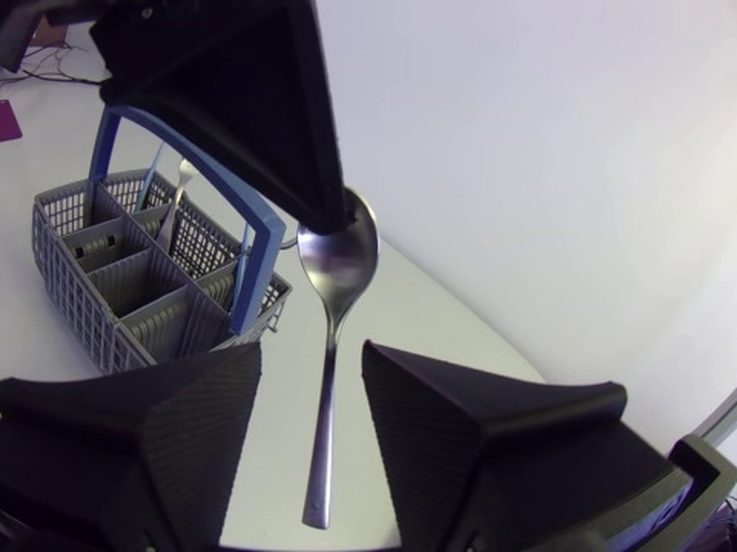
Q1. From where this photo was taken, how far away is the point at (251, 80)?
A1. It's 8.9 cm away.

Q2. If I'm looking through this camera, how far away is the point at (375, 80)?
A2. Estimated at 66.2 cm.

Q3. The point at (109, 391) is it farther from camera than the point at (142, 192)? Reply YES or NO.
A3. NO.

